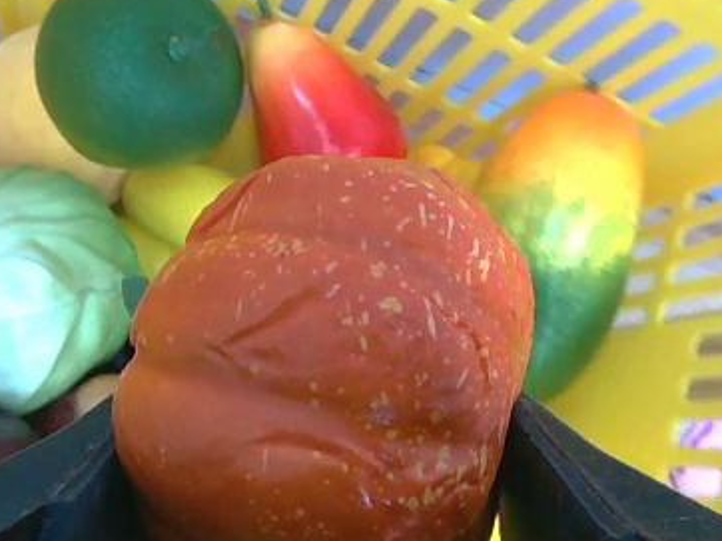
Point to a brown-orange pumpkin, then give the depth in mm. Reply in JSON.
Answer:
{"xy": [326, 392], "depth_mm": 95}

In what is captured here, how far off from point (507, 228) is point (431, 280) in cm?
17.3

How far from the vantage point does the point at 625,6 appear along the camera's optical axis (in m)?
0.267

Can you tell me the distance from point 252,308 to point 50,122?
23.2cm

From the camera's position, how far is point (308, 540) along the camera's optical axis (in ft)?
0.303

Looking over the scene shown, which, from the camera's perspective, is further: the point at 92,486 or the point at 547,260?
the point at 547,260

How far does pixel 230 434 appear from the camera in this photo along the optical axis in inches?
3.68

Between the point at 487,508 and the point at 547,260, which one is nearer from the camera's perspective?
the point at 487,508

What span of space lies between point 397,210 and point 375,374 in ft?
0.085

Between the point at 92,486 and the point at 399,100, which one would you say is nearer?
the point at 92,486

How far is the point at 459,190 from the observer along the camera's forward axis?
122 millimetres

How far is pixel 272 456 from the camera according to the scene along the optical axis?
0.092 meters

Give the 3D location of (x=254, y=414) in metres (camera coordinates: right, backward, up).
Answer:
(-0.013, -0.094, -0.018)

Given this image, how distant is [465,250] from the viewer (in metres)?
0.112

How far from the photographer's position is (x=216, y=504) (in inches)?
3.68

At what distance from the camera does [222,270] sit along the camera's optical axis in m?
0.102

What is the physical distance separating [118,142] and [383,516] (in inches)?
8.31

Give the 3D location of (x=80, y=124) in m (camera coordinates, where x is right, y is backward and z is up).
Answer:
(-0.098, -0.270, 0.051)

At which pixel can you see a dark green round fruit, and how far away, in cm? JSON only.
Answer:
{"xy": [140, 58], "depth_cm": 26.3}
